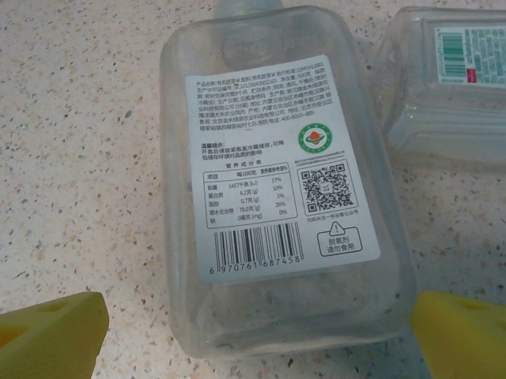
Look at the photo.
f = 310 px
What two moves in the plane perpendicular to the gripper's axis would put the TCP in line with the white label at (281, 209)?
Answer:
0.8 cm right, 1.9 cm up
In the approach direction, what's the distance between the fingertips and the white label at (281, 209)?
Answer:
2.6 cm
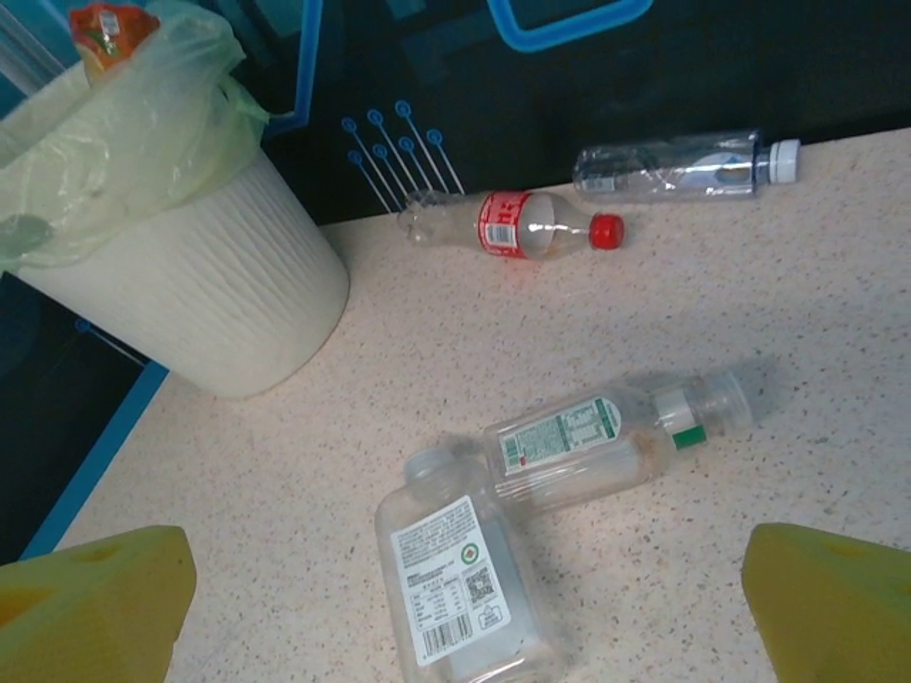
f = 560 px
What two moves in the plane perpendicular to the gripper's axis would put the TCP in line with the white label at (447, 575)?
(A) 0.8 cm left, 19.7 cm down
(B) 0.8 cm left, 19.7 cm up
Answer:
A
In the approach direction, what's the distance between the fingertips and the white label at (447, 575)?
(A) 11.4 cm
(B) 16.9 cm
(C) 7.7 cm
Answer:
B
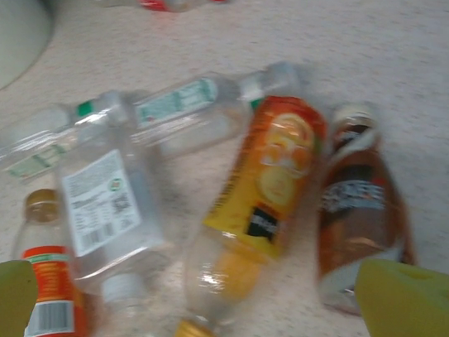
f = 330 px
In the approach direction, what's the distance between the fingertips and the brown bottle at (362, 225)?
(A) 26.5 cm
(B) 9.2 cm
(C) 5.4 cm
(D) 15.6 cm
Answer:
B
